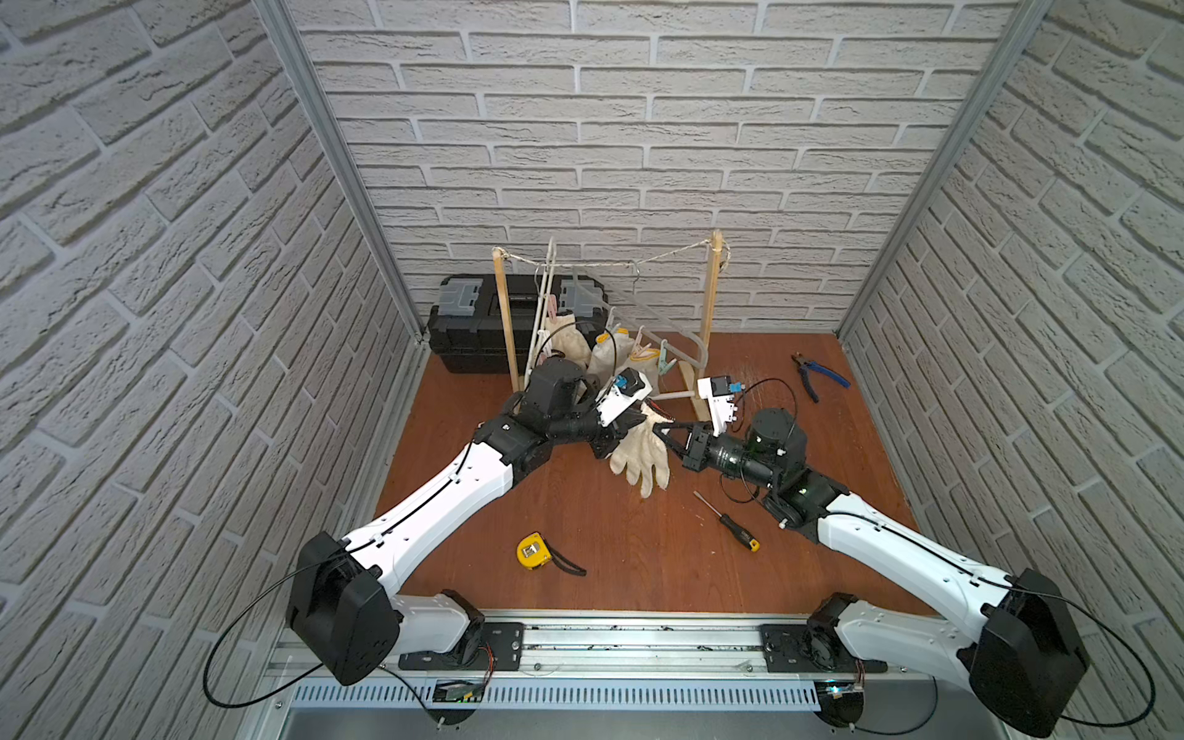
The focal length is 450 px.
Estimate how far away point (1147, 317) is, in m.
0.553
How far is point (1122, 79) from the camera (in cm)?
58.4
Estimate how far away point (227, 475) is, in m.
0.644
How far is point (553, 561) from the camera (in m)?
0.847
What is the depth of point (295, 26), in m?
0.732
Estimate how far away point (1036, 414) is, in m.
0.699
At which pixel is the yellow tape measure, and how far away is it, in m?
(533, 550), 0.832 m
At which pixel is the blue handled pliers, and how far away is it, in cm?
(805, 366), 114.7 cm
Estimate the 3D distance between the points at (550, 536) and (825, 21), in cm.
102.2
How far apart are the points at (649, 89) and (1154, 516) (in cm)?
95.0
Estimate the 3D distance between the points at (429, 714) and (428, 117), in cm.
103.1
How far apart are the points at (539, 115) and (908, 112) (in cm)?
69.4
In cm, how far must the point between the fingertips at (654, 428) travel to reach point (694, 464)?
10.6
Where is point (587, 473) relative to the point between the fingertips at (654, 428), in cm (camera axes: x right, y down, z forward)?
-12.2, 12.5, 22.3
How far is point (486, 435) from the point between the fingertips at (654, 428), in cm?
29.2
